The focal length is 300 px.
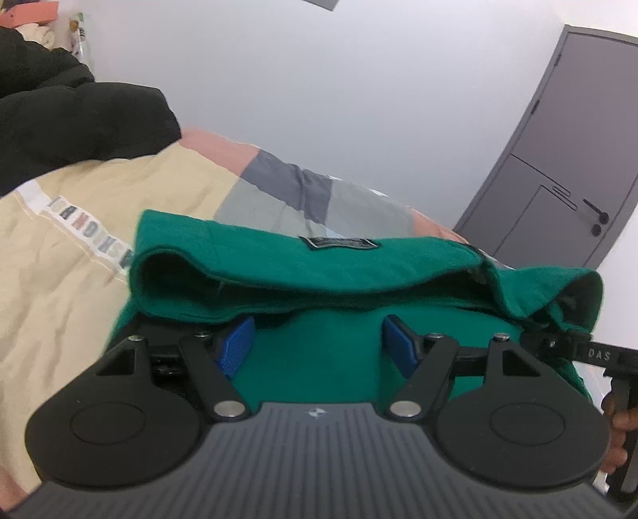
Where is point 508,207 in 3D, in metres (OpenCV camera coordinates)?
(1.076, -0.232, 1.442)

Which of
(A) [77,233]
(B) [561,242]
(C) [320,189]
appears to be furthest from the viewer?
(B) [561,242]

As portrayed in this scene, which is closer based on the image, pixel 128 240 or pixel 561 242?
pixel 128 240

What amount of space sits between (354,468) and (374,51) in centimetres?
162.8

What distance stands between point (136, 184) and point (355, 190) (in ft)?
1.26

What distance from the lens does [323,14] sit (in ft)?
3.78

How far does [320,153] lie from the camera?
1.59 meters

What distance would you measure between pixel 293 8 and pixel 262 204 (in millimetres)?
1333

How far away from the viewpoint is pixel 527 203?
1.32 meters

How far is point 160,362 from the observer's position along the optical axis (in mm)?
86

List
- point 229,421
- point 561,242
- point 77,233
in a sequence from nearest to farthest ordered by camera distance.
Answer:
point 229,421, point 77,233, point 561,242

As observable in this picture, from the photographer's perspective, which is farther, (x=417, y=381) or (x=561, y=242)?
(x=561, y=242)

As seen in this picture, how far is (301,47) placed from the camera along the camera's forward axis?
49.34 inches

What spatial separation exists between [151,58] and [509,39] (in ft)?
6.72

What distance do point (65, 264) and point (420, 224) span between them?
562 mm

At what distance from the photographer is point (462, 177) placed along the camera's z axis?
1.66 metres

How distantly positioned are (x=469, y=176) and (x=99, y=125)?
1.86 m

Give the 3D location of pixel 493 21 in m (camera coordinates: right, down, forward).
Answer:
(0.988, -1.288, 1.096)

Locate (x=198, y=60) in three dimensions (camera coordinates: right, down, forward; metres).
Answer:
(-0.639, -0.983, 1.247)

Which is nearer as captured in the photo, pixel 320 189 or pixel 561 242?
pixel 320 189

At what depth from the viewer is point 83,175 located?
0.886ft

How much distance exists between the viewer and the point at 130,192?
29.6 centimetres

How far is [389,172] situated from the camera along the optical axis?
5.422ft
